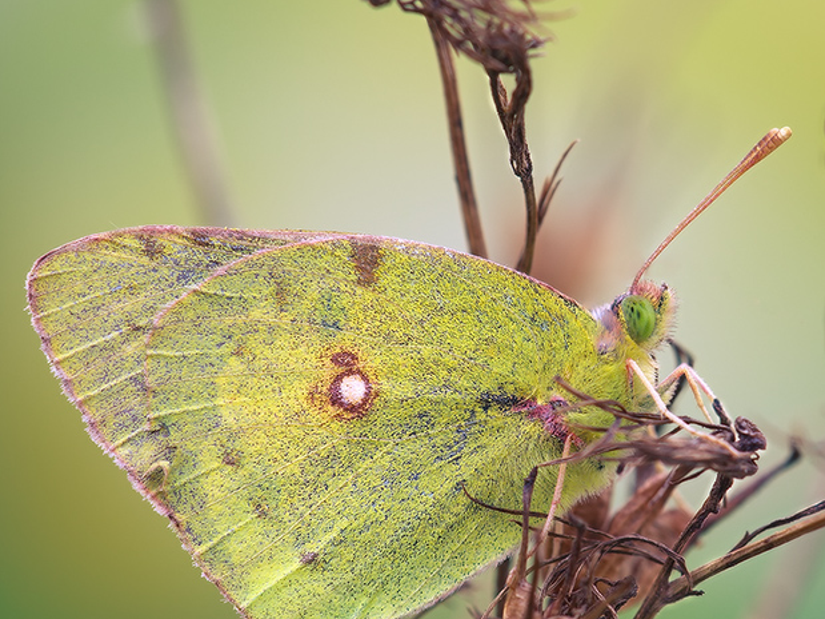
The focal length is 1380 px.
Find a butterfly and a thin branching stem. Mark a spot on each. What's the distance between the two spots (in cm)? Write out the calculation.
Butterfly: pixel (341, 402), depth ≈ 6.7 cm
Thin branching stem: pixel (448, 90), depth ≈ 5.9 cm
Difference in the image plane ≈ 1.5 cm
Depth difference = 6.7 - 5.9 = 0.8 cm
Total distance = √(difference in the image plane² + depth difference²) = √(1.5² + 0.8²) = 1.7 cm
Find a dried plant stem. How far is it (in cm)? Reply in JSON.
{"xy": [765, 546], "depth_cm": 5.6}
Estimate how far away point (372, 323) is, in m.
0.068
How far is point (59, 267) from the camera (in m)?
0.065
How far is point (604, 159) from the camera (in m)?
0.076
